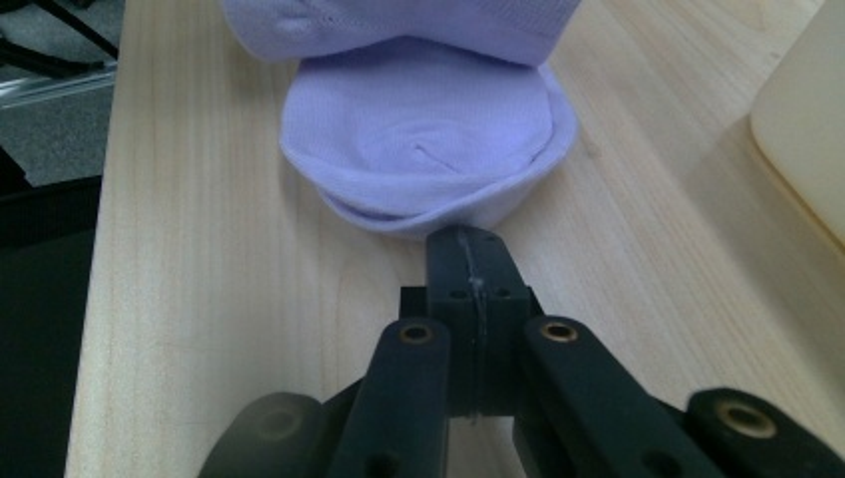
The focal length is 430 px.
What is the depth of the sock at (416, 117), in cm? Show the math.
Actual span ≈ 7.5 cm
Edge pixels: (283, 117), (574, 117)
Span in the image = 574 - 283 = 291 px
Depth = focal length × actual span / span in the image = 430 × 7.5 / 291 = 11.1 cm
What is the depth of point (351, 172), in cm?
9.4
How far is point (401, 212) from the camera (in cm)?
9.3
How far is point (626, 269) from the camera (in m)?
0.116
